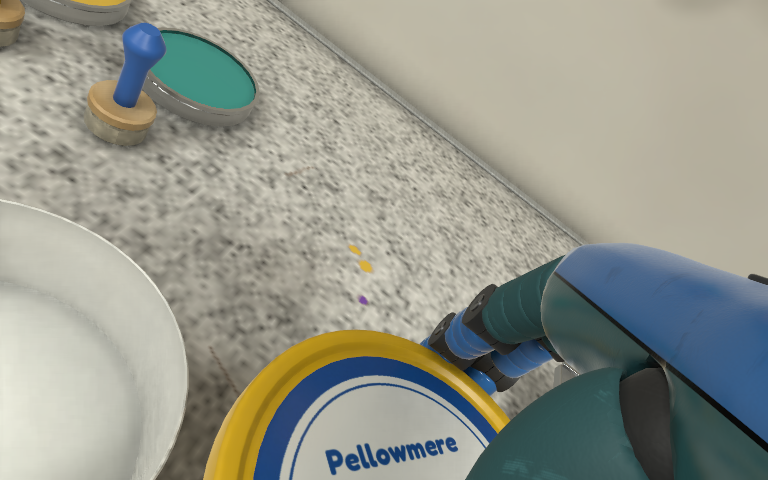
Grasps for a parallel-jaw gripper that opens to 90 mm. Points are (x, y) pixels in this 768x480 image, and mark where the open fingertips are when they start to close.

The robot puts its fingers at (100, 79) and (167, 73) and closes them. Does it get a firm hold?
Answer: Yes

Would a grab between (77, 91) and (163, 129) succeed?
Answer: No

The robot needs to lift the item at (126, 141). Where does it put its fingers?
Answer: [[93, 56], [173, 89]]

